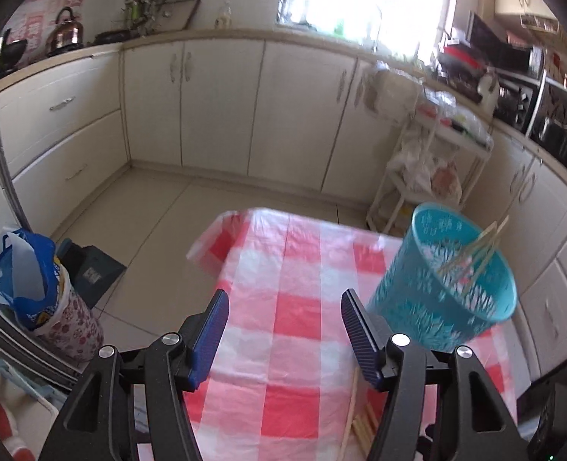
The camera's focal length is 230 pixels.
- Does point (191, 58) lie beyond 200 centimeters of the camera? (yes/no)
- no
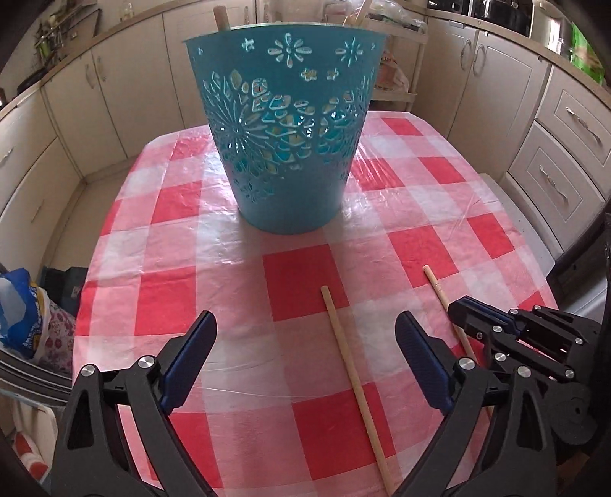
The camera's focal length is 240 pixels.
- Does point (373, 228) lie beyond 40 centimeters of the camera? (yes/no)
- no
